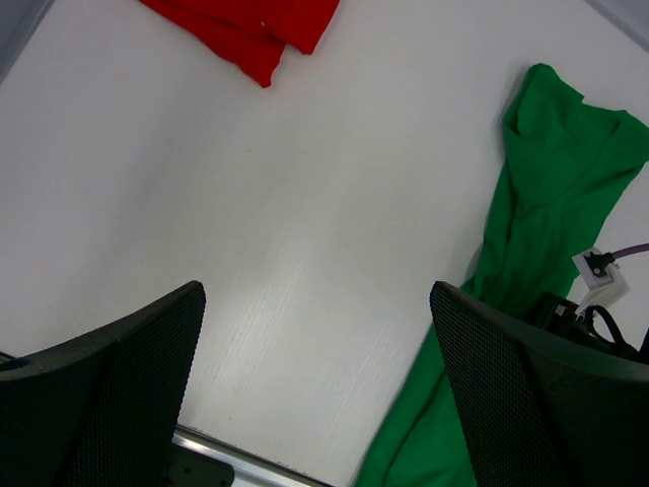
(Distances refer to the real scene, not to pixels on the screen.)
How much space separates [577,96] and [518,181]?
130 millimetres

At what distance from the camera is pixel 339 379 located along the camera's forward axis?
1.472ft

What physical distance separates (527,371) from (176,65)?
438 millimetres

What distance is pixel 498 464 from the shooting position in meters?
0.10

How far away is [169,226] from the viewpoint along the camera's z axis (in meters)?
0.41

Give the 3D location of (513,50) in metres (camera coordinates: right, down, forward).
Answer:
(0.239, -0.249, 0.501)

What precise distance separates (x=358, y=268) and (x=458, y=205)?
0.485ft

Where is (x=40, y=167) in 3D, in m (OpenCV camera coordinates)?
(-0.277, -0.076, 0.382)

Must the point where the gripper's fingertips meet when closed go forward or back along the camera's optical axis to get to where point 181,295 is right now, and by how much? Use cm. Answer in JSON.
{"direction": "back", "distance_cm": 2.0}

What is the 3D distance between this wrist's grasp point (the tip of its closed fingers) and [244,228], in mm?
291

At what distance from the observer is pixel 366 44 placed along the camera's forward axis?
0.46 m

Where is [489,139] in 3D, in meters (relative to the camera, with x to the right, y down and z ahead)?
(0.204, -0.132, 0.493)

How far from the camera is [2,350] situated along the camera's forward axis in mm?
375

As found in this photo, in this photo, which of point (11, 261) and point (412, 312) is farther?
point (412, 312)

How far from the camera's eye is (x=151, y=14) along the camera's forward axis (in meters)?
0.40

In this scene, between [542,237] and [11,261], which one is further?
[542,237]

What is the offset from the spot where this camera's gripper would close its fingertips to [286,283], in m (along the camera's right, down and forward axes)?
(-0.039, 0.023, 0.287)

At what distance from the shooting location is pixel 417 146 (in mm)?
471

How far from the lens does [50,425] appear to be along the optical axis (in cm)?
6.5

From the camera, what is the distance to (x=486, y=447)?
0.10 m

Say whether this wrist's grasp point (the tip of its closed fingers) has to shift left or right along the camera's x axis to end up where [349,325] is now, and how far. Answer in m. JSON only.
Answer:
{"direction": "right", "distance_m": 0.030}

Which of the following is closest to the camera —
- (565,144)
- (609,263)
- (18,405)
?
(18,405)

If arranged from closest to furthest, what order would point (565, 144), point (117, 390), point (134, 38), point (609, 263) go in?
point (117, 390) → point (609, 263) → point (134, 38) → point (565, 144)

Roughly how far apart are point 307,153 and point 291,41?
0.377 feet

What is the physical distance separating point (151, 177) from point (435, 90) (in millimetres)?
339

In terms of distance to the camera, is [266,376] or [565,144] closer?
[266,376]

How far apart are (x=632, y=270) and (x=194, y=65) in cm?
61.7
